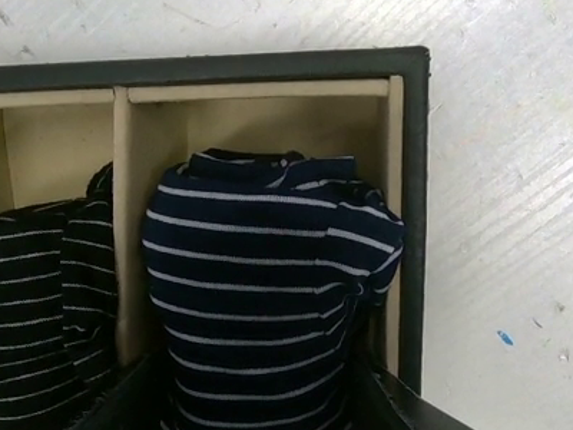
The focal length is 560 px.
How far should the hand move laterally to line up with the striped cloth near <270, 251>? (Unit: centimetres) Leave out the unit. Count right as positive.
0.5
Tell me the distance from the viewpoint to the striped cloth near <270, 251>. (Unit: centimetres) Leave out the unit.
11.8
